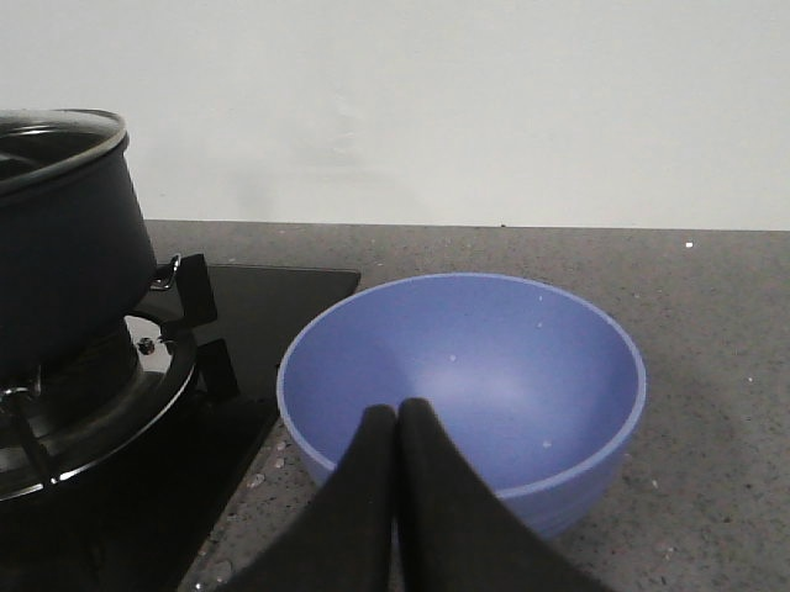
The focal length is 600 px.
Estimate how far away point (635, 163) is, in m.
0.509
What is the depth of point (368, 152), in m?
0.547
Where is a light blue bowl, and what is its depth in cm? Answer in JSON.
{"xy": [531, 376], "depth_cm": 30.8}
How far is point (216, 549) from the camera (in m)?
0.266
